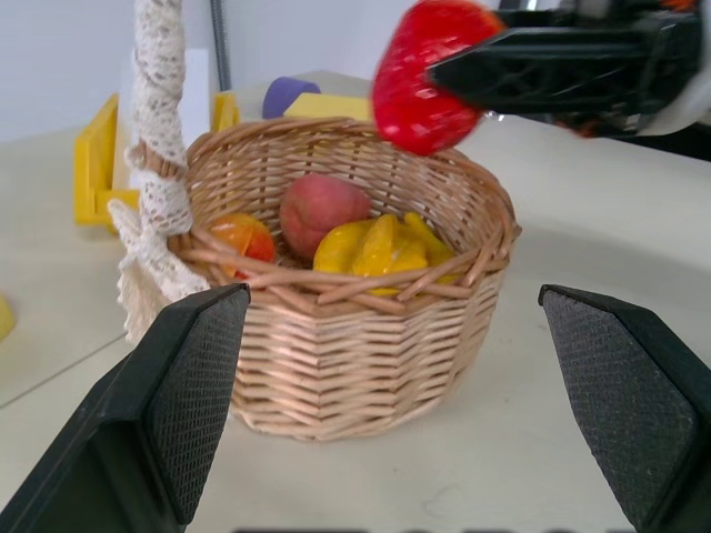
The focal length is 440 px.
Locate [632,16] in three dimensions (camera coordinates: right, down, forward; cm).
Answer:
(10.3, -9.4, 16.1)

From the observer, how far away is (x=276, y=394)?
0.21 metres

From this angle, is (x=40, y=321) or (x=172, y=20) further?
(x=40, y=321)

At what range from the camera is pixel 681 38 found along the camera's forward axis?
144 millimetres

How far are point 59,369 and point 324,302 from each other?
0.621 feet

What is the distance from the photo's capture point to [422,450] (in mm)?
222

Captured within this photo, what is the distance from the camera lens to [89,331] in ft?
0.93

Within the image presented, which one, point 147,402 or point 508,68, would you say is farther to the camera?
point 508,68

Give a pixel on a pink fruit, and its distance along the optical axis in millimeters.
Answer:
(323,214), 311 millimeters

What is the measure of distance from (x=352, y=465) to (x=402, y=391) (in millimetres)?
44

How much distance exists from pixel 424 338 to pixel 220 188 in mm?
181

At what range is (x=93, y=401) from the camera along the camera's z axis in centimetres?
6.2

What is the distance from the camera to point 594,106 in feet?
0.52

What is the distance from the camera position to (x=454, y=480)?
0.690 ft

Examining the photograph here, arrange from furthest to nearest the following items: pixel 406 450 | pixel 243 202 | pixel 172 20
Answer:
pixel 243 202, pixel 406 450, pixel 172 20

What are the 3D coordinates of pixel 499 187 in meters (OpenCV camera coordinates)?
(0.085, -0.048, 0.260)

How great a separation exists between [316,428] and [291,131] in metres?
0.20

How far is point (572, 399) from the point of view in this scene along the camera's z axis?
92mm
